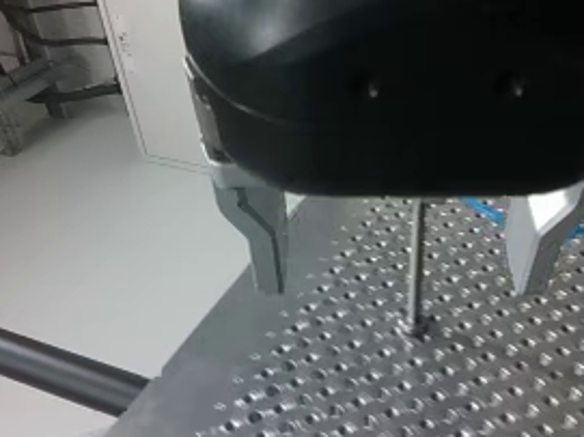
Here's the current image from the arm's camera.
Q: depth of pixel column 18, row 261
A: around 167.8 cm
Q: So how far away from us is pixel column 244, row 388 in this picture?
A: around 38.7 cm
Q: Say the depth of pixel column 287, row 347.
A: around 41.1 cm
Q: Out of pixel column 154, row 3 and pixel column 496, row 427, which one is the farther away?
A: pixel column 154, row 3
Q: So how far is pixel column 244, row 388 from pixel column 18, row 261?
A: around 144.1 cm
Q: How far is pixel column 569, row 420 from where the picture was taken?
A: around 34.8 cm
